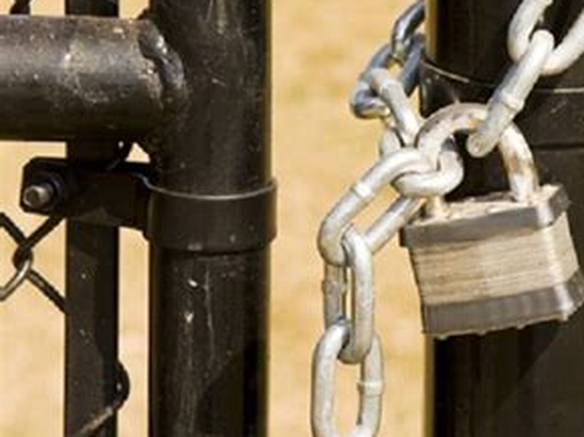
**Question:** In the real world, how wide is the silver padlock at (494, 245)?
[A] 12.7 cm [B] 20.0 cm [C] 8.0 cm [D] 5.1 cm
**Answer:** D

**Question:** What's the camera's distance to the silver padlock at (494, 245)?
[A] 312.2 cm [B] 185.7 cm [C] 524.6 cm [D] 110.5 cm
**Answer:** D

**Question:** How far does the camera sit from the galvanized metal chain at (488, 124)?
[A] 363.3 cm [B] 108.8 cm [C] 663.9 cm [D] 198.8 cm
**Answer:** B

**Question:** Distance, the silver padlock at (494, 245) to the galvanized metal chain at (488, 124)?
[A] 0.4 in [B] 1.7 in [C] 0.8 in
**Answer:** B

